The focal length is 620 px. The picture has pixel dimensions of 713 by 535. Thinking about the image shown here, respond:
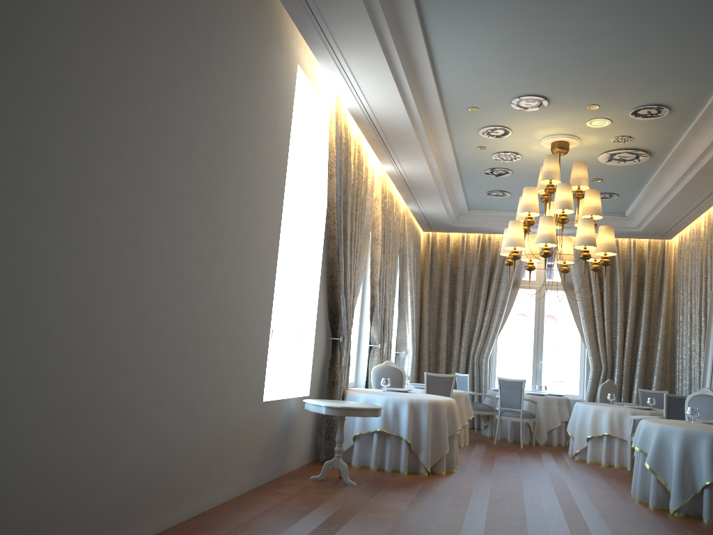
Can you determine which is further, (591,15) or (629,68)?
(629,68)

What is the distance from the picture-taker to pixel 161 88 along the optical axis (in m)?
3.82

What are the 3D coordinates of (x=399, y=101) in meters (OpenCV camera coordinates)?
(0.47, -1.83, 6.80)

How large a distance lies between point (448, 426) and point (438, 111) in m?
3.79

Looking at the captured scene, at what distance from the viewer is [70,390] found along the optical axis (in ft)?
10.4

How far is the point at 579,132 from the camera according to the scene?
792 centimetres

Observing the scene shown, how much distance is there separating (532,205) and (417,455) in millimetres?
3405

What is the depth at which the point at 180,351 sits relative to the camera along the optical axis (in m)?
4.19

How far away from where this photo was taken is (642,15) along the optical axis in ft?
17.3

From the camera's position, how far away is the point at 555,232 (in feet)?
24.6

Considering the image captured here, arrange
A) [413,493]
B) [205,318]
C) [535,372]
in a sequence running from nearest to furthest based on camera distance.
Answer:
[205,318] → [413,493] → [535,372]

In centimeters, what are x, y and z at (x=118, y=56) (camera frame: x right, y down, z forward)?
(-131, -116, 340)

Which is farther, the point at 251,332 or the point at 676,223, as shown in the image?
the point at 676,223

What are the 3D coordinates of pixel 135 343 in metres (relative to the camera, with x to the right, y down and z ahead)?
(-1.32, 0.45, 3.68)

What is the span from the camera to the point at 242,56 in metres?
4.91

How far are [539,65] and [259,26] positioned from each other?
290 centimetres

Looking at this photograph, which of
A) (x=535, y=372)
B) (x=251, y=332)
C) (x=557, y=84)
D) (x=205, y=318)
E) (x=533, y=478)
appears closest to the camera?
(x=205, y=318)

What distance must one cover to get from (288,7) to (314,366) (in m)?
3.84

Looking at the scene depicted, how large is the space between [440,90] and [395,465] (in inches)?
169

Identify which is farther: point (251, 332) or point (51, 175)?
point (251, 332)

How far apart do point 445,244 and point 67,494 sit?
10.9m

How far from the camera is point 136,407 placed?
146 inches

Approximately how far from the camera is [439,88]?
276 inches
